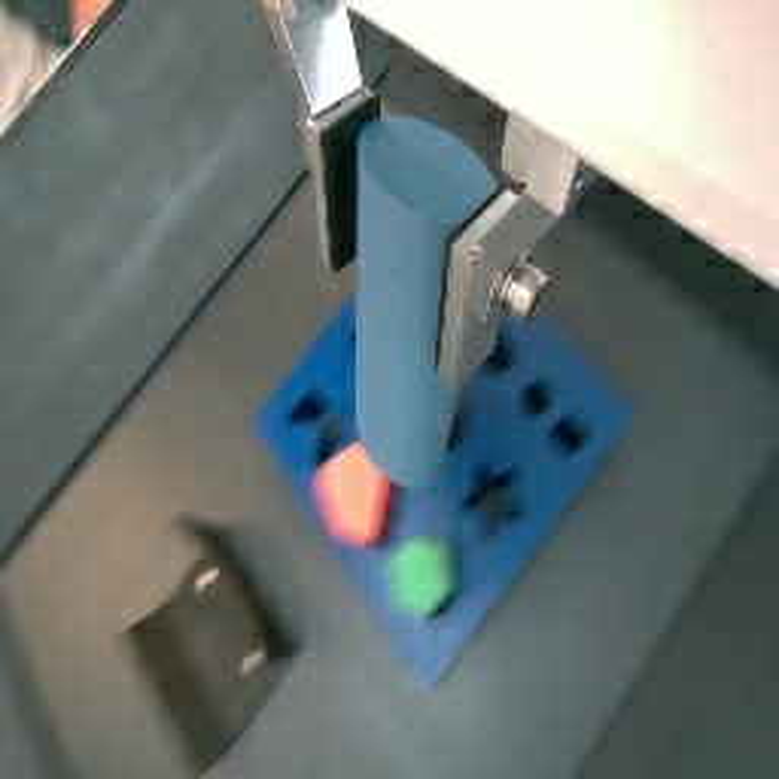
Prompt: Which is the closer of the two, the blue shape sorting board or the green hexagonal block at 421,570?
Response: green hexagonal block

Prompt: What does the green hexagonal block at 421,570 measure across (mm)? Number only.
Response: 44

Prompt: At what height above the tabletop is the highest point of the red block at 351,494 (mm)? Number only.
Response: 100

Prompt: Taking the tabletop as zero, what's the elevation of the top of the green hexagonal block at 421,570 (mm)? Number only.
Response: 100

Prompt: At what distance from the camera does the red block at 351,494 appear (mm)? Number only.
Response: 349

